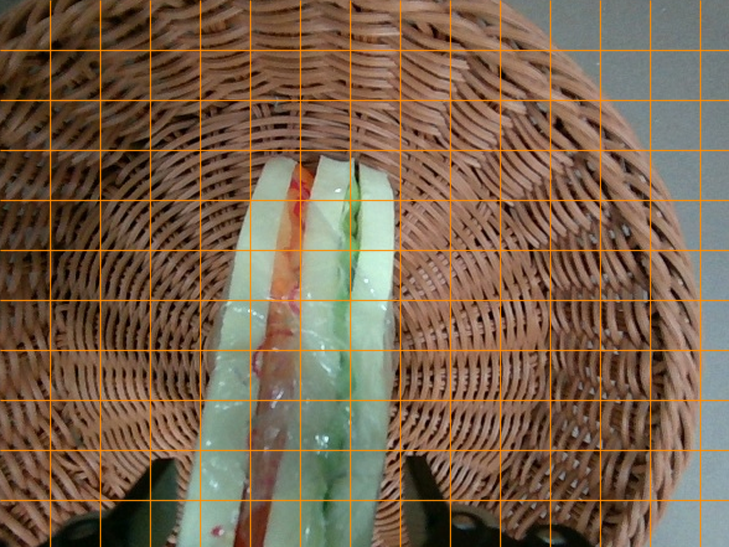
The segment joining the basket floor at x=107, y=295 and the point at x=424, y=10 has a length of 0.173m.
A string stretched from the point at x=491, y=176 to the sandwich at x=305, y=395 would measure 0.111m.
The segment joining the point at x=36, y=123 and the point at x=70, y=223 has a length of 0.046m.
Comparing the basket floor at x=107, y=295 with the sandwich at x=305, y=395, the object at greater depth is the basket floor.
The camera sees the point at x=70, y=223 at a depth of 0.202m.
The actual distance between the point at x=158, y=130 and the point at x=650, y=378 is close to 0.211m.
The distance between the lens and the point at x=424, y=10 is 0.150m.
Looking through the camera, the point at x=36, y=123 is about 0.170m away.
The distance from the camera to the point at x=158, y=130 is 0.193m.
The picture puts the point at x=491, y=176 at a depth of 0.191m.
